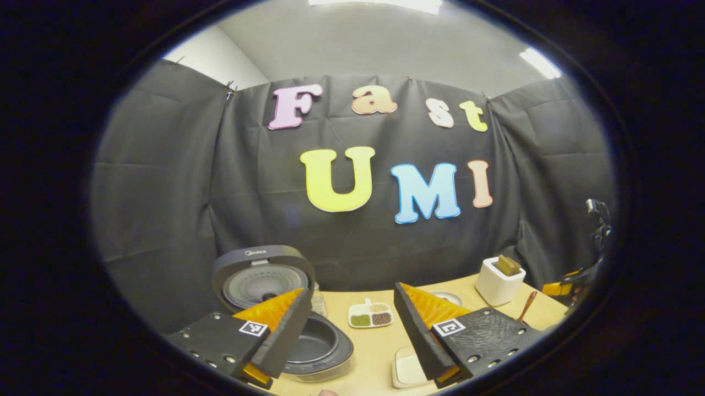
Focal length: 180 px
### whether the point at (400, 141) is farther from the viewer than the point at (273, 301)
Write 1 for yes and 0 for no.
1

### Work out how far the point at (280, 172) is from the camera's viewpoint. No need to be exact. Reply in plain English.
The distance from the camera to the point at (280, 172) comes out to 80 centimeters.

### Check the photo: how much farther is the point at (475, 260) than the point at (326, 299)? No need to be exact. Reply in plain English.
How much farther the point at (475, 260) is than the point at (326, 299) from the camera: 12 centimeters.

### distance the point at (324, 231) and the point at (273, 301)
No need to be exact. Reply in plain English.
The straight-line distance between the point at (324, 231) and the point at (273, 301) is 70 centimeters.

